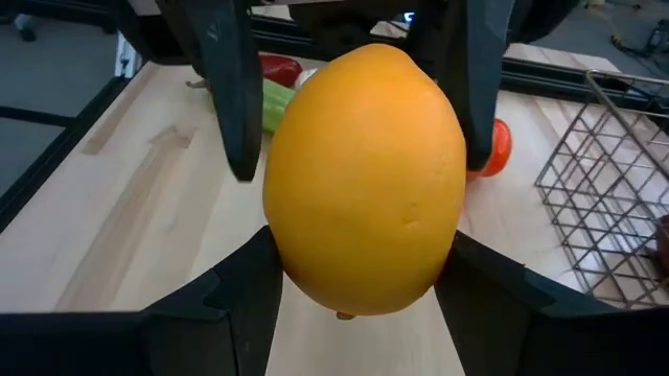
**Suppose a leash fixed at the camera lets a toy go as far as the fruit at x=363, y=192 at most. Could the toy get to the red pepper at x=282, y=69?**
No.

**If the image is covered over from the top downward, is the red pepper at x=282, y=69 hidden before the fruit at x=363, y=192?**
Yes.

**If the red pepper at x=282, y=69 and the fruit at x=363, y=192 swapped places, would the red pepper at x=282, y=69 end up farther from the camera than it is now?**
No.

